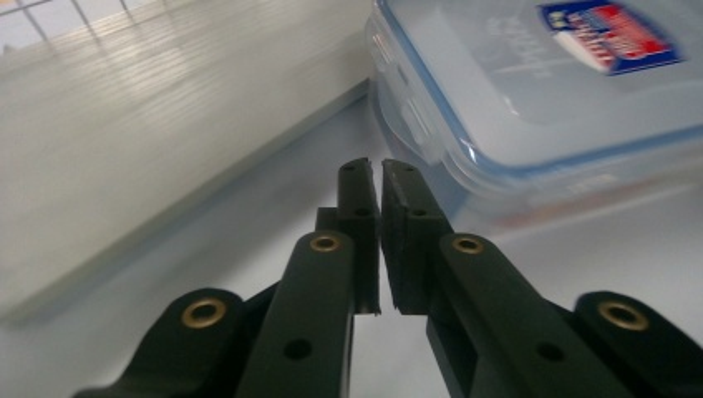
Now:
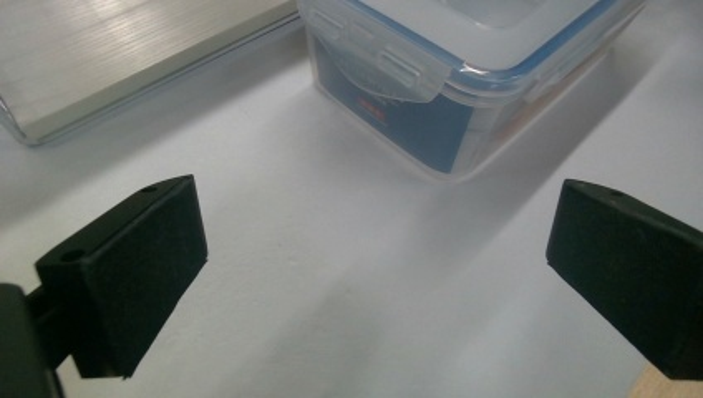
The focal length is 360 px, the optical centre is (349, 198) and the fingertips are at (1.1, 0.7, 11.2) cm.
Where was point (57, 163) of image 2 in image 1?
[46, 343]
